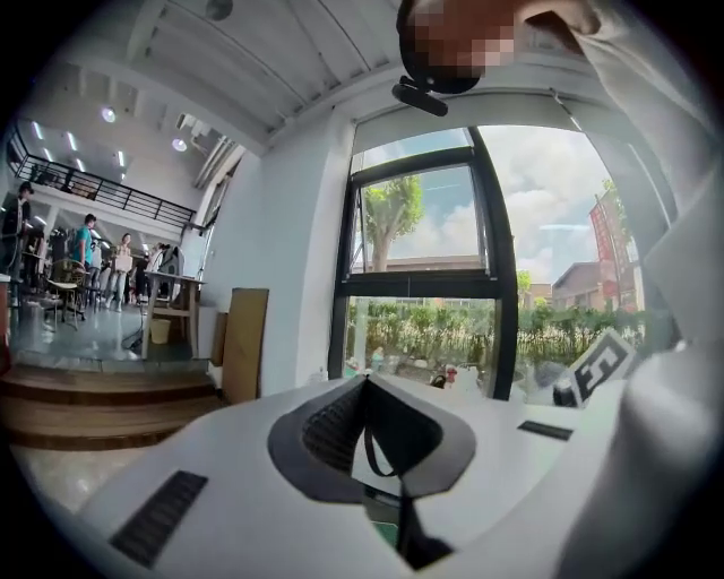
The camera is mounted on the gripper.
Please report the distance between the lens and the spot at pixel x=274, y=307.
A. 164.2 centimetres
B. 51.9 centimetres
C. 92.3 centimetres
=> C
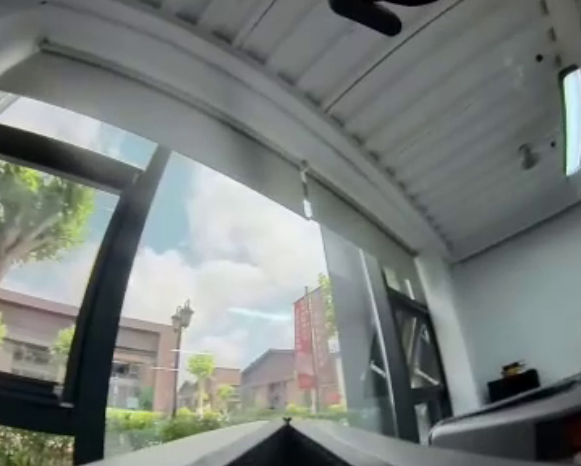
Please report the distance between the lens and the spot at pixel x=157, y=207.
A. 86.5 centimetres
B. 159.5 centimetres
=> A
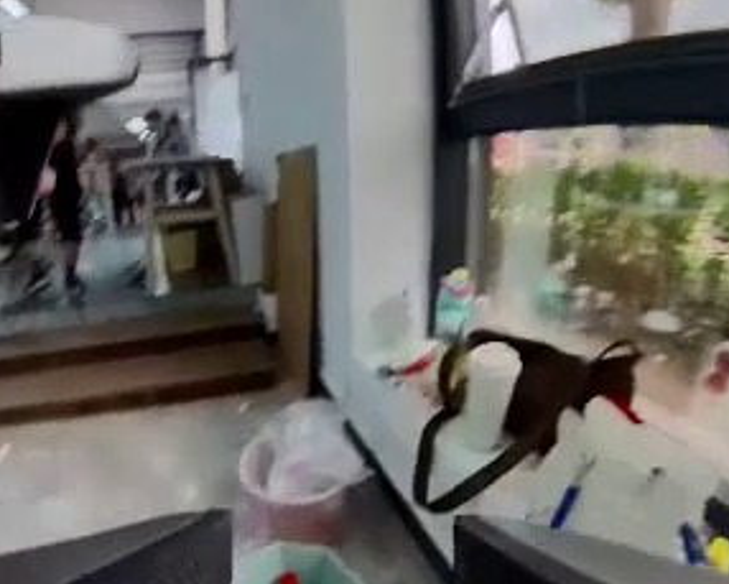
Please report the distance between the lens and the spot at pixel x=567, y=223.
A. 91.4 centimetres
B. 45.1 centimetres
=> A
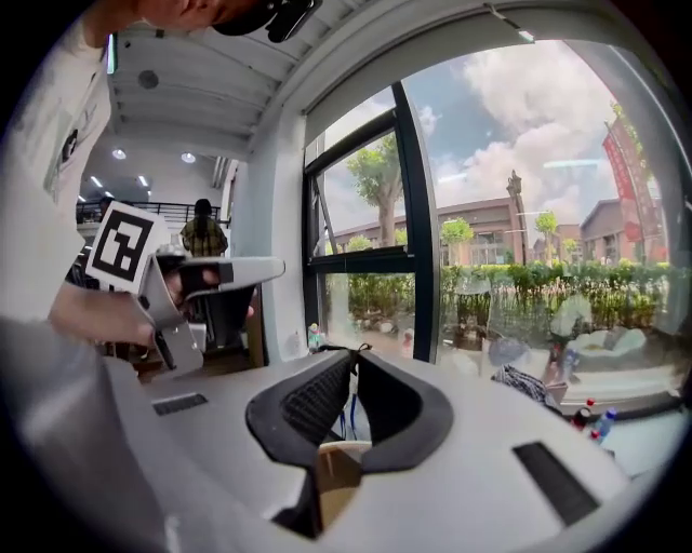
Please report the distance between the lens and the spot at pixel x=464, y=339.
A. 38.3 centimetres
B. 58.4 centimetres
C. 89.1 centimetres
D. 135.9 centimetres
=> B
